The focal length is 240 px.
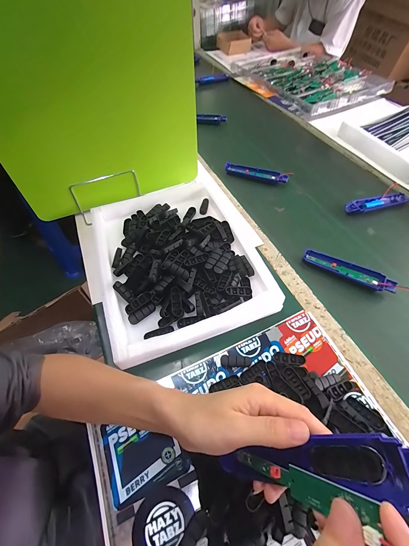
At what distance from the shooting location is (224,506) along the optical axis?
270 millimetres

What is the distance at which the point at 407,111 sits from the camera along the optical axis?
0.805 metres

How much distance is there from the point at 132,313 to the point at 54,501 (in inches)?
10.37

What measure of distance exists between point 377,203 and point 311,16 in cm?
139.7

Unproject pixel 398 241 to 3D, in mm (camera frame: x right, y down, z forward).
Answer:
(440, -72, 555)

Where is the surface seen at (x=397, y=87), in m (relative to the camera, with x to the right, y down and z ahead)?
(1.571, -1.504, 1.989)

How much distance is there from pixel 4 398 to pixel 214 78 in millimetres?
1388

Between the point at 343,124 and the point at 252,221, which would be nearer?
the point at 252,221

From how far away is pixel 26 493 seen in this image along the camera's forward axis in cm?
30.4

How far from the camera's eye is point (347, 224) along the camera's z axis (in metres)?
0.585

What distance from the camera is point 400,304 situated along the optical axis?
45.5 centimetres

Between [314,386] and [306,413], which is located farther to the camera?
[314,386]

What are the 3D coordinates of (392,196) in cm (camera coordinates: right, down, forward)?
(47.5, -19.2, 61.8)

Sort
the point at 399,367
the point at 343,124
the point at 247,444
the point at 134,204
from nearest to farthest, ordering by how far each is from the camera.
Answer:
the point at 247,444, the point at 399,367, the point at 134,204, the point at 343,124

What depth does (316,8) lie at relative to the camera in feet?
4.132

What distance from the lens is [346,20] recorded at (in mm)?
1213

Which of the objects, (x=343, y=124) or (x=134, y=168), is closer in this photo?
(x=134, y=168)

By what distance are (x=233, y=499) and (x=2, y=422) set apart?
274 mm

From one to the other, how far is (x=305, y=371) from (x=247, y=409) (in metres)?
0.181

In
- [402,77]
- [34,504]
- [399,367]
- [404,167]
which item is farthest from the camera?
[402,77]

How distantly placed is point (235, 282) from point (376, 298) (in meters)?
0.277

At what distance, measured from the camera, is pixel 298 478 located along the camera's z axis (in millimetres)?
178

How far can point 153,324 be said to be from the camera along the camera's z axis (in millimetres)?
399
